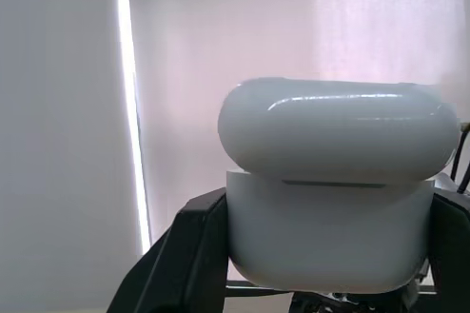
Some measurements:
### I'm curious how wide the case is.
1.9 inches

